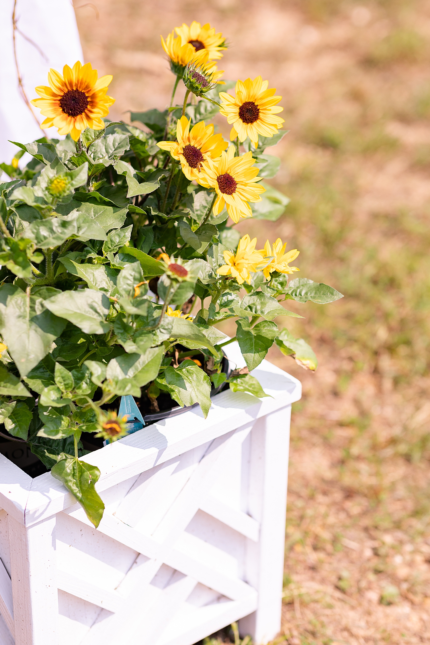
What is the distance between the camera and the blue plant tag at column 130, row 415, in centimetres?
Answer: 111.0 centimetres
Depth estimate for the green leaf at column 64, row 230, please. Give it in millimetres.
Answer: 977 millimetres
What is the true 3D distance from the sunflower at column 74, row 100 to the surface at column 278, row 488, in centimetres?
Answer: 57.9 centimetres
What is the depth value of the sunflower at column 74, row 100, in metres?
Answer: 1.045 metres
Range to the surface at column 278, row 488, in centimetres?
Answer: 127.2 centimetres
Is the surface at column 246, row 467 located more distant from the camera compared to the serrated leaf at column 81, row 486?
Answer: yes
